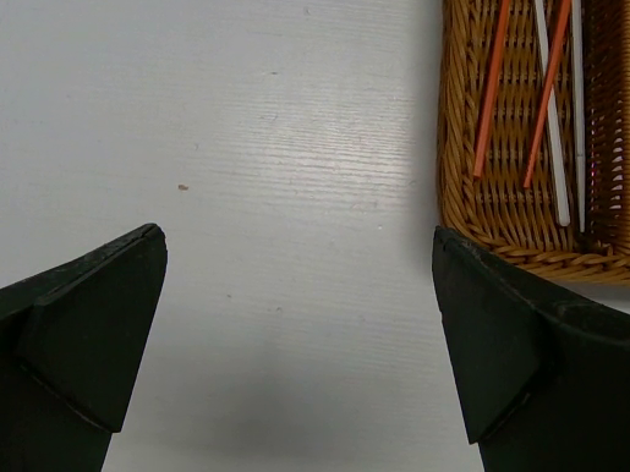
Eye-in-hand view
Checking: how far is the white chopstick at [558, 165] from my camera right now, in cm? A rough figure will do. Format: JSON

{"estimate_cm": 31}

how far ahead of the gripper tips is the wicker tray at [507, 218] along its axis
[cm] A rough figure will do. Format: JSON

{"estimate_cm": 10}

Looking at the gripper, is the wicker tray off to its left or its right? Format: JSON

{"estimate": "right"}

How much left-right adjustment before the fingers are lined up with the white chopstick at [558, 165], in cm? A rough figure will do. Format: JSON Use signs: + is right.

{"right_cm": 16}

